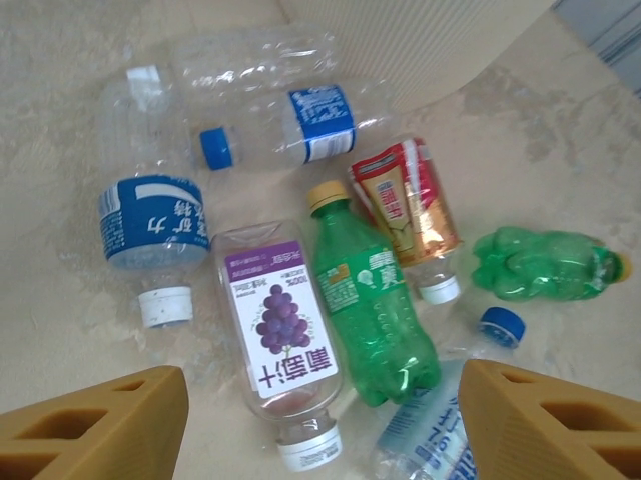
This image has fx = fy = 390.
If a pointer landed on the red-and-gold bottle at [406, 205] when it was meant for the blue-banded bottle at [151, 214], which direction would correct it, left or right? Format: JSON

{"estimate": "left"}

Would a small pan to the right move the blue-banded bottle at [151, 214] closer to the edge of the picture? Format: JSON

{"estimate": "yes"}

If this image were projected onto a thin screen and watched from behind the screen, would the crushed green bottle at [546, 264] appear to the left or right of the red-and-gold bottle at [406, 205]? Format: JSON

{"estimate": "left"}

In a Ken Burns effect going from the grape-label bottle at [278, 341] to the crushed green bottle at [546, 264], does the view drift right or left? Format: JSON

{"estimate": "right"}

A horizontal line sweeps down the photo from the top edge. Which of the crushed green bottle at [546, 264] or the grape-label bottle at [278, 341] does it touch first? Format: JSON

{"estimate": "the crushed green bottle"}

